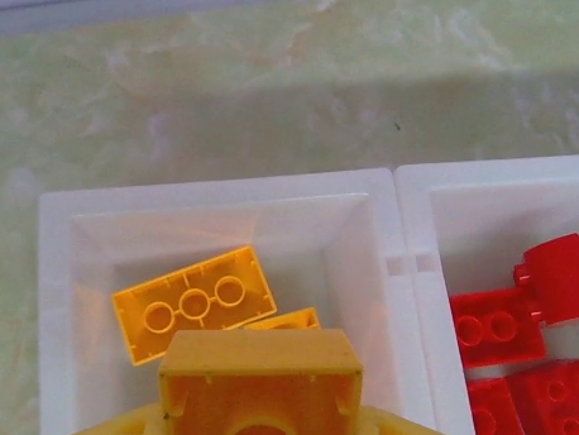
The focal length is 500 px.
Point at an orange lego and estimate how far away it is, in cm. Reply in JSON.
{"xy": [223, 291], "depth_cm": 21.7}
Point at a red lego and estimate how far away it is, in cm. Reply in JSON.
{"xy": [565, 414], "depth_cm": 21.4}
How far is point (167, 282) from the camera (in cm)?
21.5
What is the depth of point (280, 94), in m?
0.266
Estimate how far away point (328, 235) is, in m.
0.209
